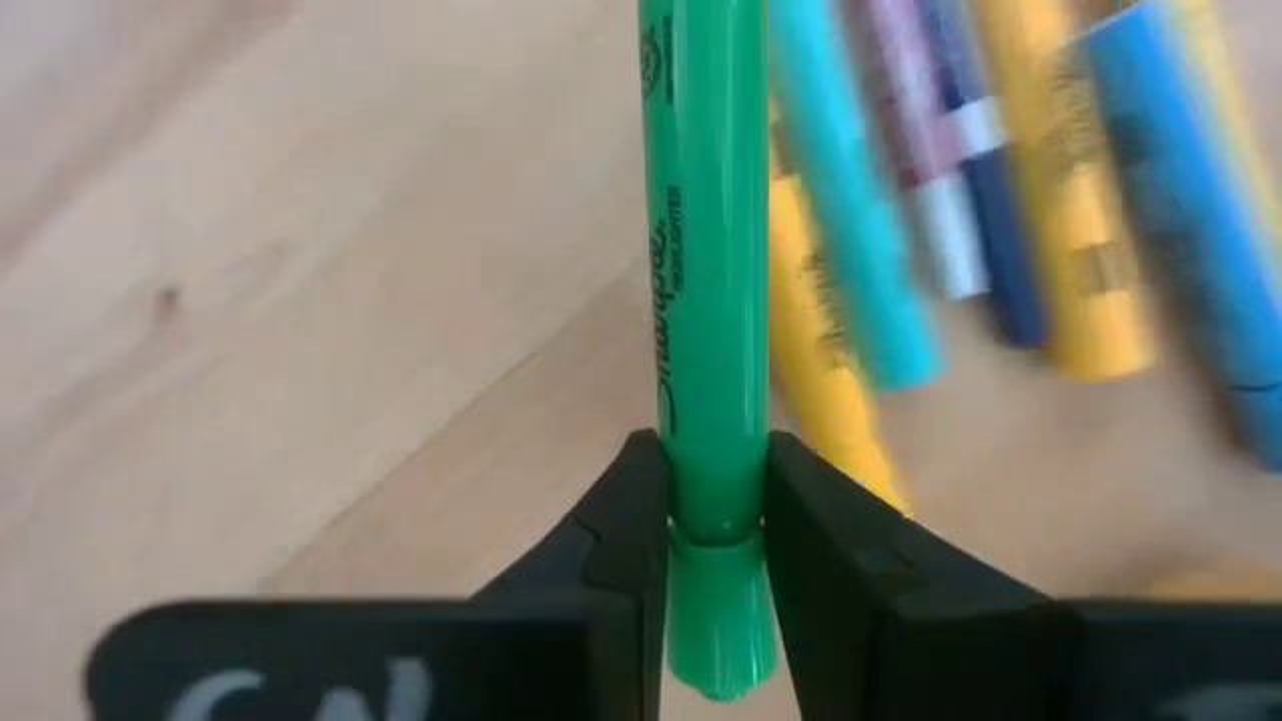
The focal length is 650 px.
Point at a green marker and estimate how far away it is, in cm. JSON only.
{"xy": [702, 33], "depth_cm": 8.9}
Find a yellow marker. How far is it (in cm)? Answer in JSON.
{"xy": [1102, 341], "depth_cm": 14.7}
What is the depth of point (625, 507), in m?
0.074
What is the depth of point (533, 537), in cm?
16.5
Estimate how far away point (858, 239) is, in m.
0.148
